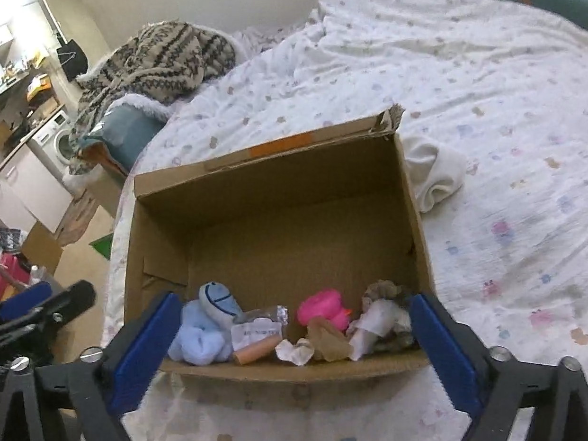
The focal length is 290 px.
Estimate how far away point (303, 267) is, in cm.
31.5
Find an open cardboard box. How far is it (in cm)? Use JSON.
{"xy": [272, 188], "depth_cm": 30.1}
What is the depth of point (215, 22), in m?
1.353
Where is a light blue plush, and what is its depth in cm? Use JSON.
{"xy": [201, 337], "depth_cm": 25.5}
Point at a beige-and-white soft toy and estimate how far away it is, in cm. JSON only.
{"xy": [383, 316], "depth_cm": 23.2}
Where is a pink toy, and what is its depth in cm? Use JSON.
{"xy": [322, 306], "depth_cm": 25.5}
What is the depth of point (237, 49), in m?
0.961
